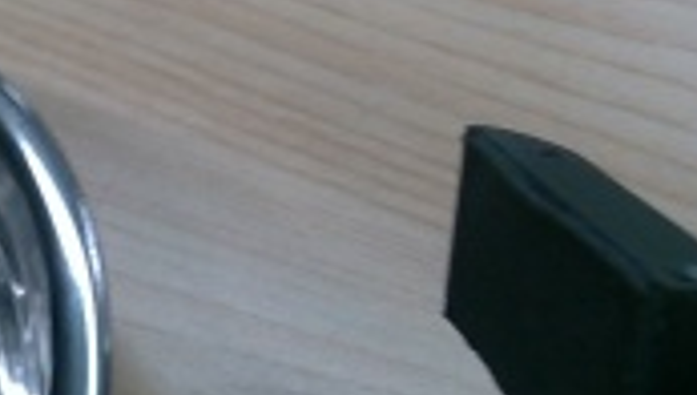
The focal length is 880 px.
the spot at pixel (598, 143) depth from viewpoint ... 17.0cm.
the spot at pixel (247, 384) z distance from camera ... 14.5cm.
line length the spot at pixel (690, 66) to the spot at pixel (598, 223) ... 10.6cm.
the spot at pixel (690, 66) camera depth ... 18.0cm.
